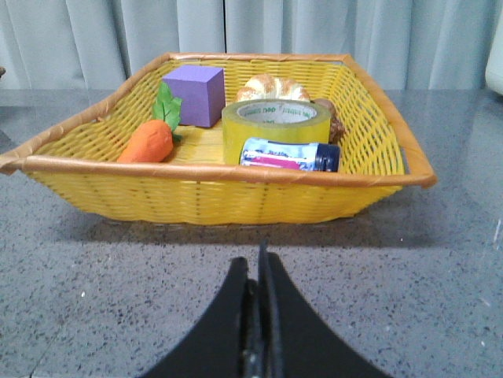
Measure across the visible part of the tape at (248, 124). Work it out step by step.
True span ~ 10.2 cm
Edge pixels: (223, 133), (329, 125)
Span in the image = sqrt((329 - 223)**2 + (133 - 125)**2) = 106 px
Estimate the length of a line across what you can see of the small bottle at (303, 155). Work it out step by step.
True span ~ 7.5 cm
Edge pixels: (242, 150), (338, 158)
Span in the image = sqrt((338 - 242)**2 + (158 - 150)**2) = 96 px
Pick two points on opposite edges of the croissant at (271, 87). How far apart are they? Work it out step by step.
True span ~ 7.6 cm
Edge pixels: (244, 87), (302, 87)
Span in the image = 302 - 244 = 58 px
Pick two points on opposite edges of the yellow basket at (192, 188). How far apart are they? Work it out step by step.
True span ~ 29.0 cm
Edge pixels: (35, 136), (416, 140)
Span in the image = sqrt((416 - 35)**2 + (140 - 136)**2) = 381 px
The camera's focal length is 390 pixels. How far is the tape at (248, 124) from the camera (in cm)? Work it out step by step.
Depth = focal length * true span / span in the image = 390 * 10.2 / 106 = 37.5 cm
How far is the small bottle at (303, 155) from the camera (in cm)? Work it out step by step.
Depth = focal length * true span / span in the image = 390 * 7.5 / 96 = 30.5 cm
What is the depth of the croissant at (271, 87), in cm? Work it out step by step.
Depth = focal length * true span / span in the image = 390 * 7.6 / 58 = 51.1 cm
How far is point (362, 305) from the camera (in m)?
0.227
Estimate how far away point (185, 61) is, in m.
0.582
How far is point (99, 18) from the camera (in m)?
0.709
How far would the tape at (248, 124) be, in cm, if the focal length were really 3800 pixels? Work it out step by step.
Depth = focal length * true span / span in the image = 3800 * 10.2 / 106 = 365.7 cm
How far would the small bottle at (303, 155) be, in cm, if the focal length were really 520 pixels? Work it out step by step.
Depth = focal length * true span / span in the image = 520 * 7.5 / 96 = 40.6 cm
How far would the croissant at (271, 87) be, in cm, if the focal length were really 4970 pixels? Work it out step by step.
Depth = focal length * true span / span in the image = 4970 * 7.6 / 58 = 651.2 cm
